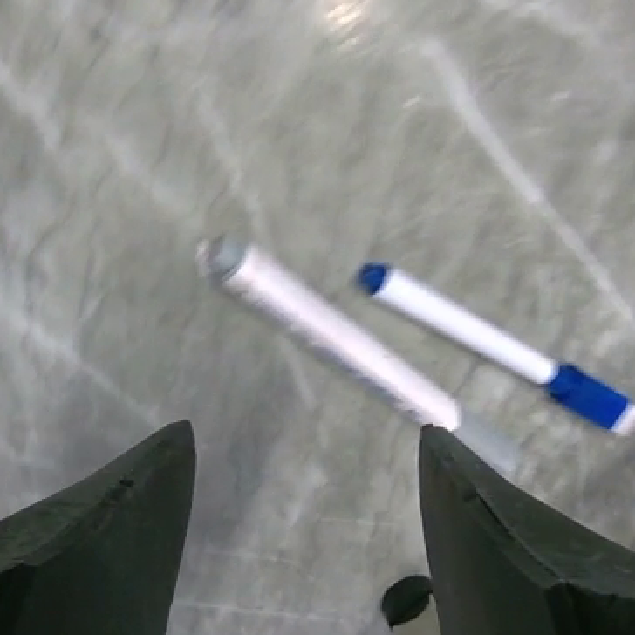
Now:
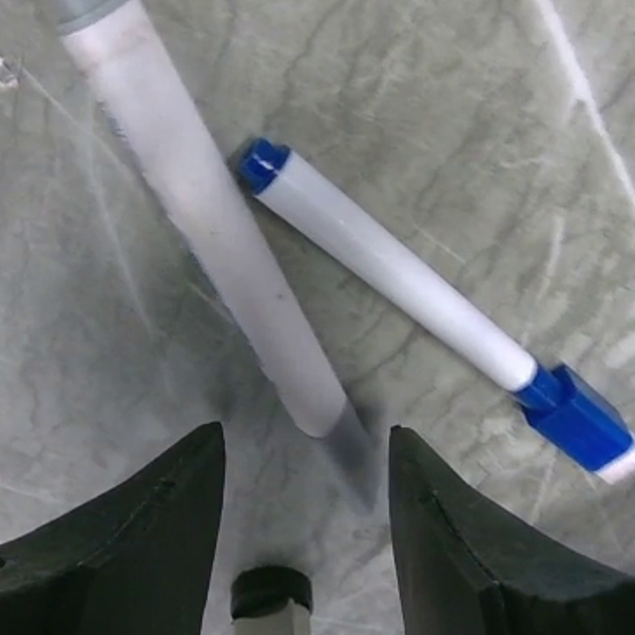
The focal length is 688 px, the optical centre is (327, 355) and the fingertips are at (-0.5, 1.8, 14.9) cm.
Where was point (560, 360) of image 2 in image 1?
[567, 360]
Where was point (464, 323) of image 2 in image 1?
[505, 345]
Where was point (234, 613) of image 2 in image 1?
[390, 621]
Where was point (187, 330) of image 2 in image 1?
[334, 397]
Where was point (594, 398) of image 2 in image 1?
[596, 380]
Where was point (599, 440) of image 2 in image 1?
[609, 403]
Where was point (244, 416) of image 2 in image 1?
[376, 451]
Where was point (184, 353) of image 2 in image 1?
[333, 414]
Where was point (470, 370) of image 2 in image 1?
[514, 379]
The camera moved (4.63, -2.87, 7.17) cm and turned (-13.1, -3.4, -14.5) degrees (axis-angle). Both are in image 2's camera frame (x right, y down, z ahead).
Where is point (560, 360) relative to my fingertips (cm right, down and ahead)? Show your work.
Same point in image 1: (567, 360)
Lens distortion: small
Without the rotation = (567, 360) rotated by (13.1, 3.4, 14.5) degrees = (628, 269)
Disparity in y = 269 - 360 = -91 px
Pixels from centre = 269 - 355 = -86 px
Depth = (focal length * move down - pixels from centre * move ahead) / disparity = (688 * (-2.87) - (-86) * 7.17) / (-91) = (-1974.56 - (-616.62)) / (-91) = -1357.94 / (-91) = 14.9 cm
Right of the camera = (x - centre x) * depth / focal length = (560 - 327) * 14.9 / 688 = 5.0 cm
Down from the camera = (y - centre y) * depth / focal length = (360 - 355) * 14.9 / 688 = 0.1 cm
From the fingertips = (right, down, depth) - fingertips = (5.0, 0.1, 14.9) - (-0.5, 1.8, 14.9) = (5.5, -1.7, 0.0) cm
If I closed now, would that point be between the fingertips? no
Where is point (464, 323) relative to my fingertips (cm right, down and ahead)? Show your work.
Same point in image 1: (505, 345)
Lens distortion: small
Without the rotation = (505, 345) rotated by (13.1, 3.4, 14.5) degrees = (571, 237)
Disparity in x = 571 - 464 = 107 px
Pixels from centre = 571 - 327 = 244 px
Depth = (focal length * move right - pixels from centre * move ahead) / disparity = (688 * 4.63 - 244 * 7.17) / 107 = (3185.44 - 1749.48) / 107 = 1435.96 / 107 = 13.4 cm
Right of the camera = (x - centre x) * depth / focal length = (464 - 327) * 13.4 / 688 = 2.7 cm
Down from the camera = (y - centre y) * depth / focal length = (323 - 355) * 13.4 / 688 = -0.6 cm
From the fingertips = (right, down, depth) - fingertips = (2.7, -0.6, 13.4) - (-0.5, 1.8, 14.9) = (3.2, -2.4, -1.5) cm
If I closed now, would that point be between the fingertips? no
